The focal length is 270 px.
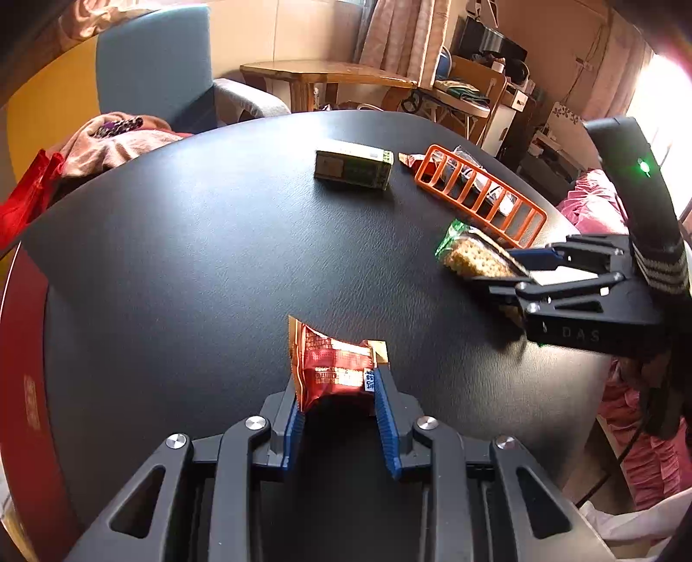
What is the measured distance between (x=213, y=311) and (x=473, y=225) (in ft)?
0.799

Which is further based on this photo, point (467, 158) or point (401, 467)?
point (467, 158)

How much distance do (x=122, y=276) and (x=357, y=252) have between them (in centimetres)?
18.0

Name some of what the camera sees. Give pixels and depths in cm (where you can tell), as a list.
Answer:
- round black leather-textured tabletop (182, 242): 17.3 cm
- blue-grey armchair (156, 65)
- cracker pack (472, 255): 17.6 cm

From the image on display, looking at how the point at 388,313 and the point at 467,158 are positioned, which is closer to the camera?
the point at 388,313

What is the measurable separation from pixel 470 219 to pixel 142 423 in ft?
1.029

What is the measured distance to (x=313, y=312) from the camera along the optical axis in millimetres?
156

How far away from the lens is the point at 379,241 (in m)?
0.198

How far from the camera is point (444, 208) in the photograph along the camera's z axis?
0.794 feet

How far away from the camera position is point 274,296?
15.8 centimetres

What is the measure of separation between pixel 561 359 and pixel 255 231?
26.5 cm

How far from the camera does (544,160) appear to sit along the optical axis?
57.49 inches

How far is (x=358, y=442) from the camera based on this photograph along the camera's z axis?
0.386ft

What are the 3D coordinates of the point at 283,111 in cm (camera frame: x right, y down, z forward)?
(-11.2, -38.0, 42.2)

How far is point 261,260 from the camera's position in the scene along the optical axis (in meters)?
0.172

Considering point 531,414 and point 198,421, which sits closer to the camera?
point 198,421

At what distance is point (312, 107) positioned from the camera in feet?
2.207

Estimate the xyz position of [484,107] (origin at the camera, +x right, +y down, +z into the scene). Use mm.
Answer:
(841, -1137, 1063)
